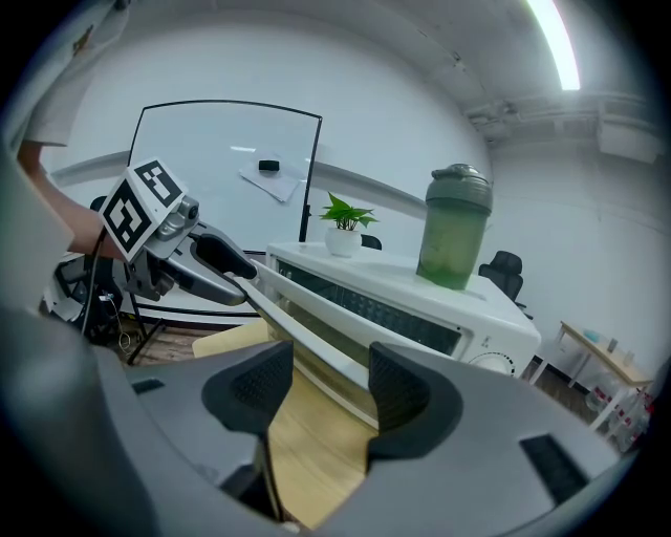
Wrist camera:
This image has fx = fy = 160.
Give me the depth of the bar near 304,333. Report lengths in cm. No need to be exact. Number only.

12

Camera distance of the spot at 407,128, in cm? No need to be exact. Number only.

114

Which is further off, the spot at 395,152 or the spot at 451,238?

spot at 395,152

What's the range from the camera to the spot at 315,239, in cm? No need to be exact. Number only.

129

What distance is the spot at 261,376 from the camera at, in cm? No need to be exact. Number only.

6

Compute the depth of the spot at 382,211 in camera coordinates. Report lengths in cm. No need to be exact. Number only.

146

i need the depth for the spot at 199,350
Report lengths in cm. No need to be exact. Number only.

30

